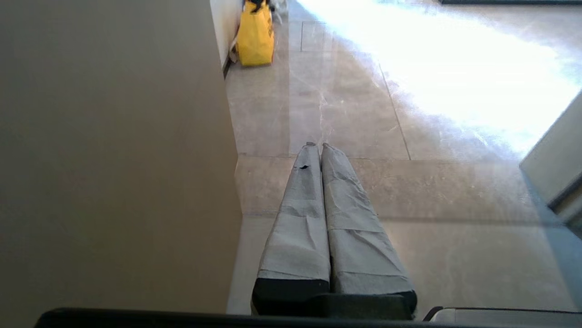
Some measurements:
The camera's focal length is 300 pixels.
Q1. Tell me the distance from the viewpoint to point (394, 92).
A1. ~136.1 cm

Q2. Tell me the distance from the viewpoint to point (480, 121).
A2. ~121.5 cm

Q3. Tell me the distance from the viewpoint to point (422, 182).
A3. ~98.9 cm

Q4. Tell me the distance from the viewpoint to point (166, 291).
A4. ~38.5 cm

